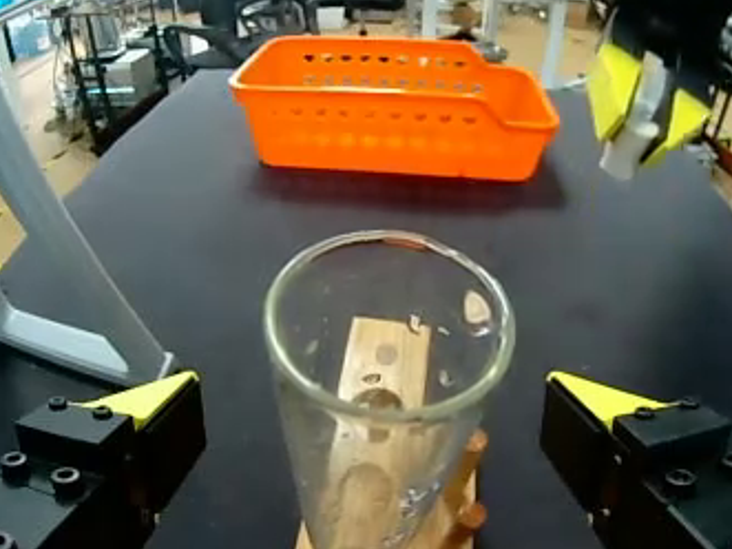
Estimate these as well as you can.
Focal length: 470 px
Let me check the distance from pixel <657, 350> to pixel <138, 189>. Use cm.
approximately 46.0 cm
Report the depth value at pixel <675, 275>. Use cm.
approximately 32.7 cm
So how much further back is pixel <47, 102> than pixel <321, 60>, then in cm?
approximately 201.4 cm
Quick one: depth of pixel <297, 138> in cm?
approximately 40.4 cm
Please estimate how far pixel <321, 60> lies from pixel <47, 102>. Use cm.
approximately 305.0 cm
